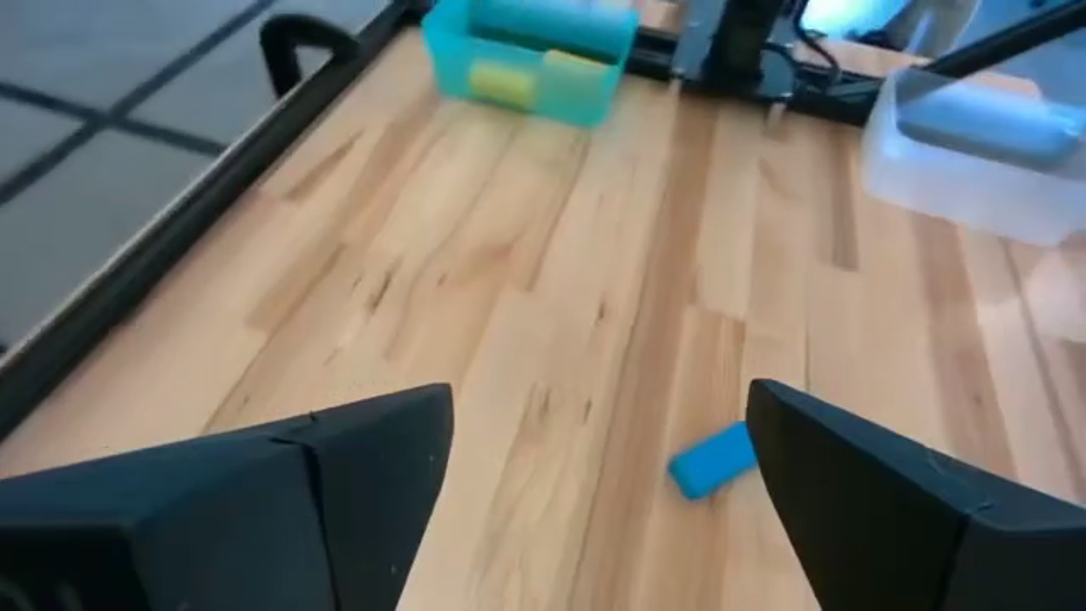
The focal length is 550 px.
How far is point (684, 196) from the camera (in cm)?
47.8
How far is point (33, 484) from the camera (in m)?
0.048
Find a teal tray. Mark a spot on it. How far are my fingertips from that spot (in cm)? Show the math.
Where the fingertips would meet: pixel (599, 407), depth ≈ 11.0 cm
Teal tray: pixel (528, 60), depth ≈ 49.5 cm
Forward = object depth − fingertip depth = 49.5 − 11.0 = 38.5 cm
Right of the fingertips ≈ -2.8 cm
Down from the fingertips ≈ -24.6 cm
Straight-line distance = √(forward² + right² + down²) = √(38.5² + (-2.8)² + (-24.6)²) = 45.8 cm
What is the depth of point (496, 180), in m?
0.470
